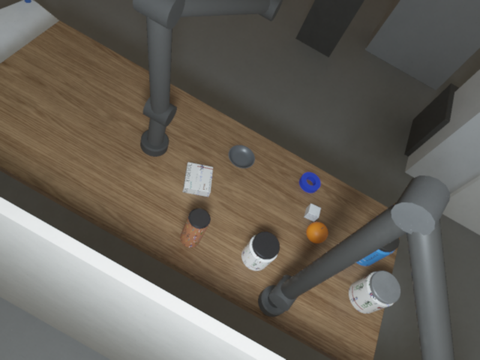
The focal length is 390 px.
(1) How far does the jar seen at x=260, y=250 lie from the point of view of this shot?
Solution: 943 mm
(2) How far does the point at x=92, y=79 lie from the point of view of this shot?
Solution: 1177 mm
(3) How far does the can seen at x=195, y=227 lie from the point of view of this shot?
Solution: 890 mm
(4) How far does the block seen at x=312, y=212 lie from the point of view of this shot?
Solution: 1121 mm
